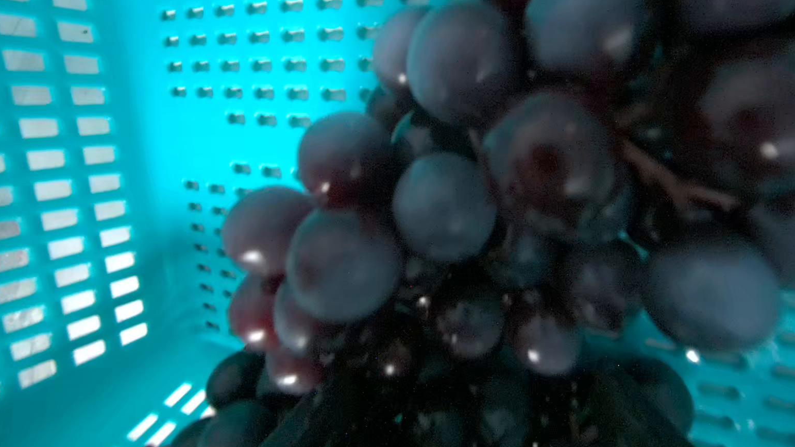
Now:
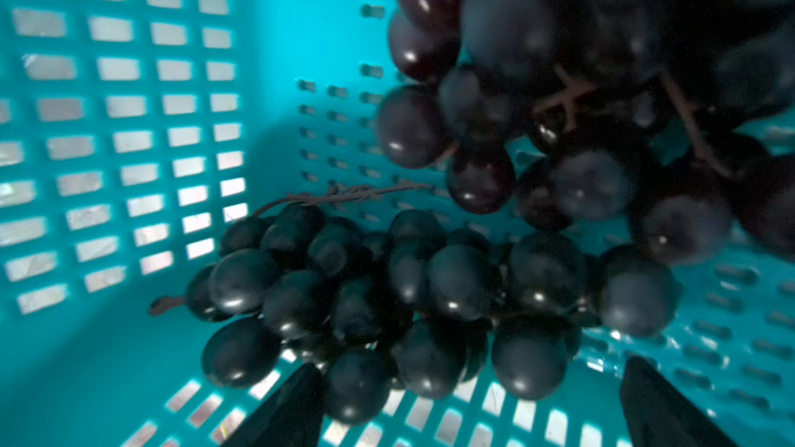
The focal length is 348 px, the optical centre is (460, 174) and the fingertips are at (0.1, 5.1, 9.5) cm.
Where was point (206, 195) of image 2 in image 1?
[93, 300]
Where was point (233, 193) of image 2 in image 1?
[125, 293]
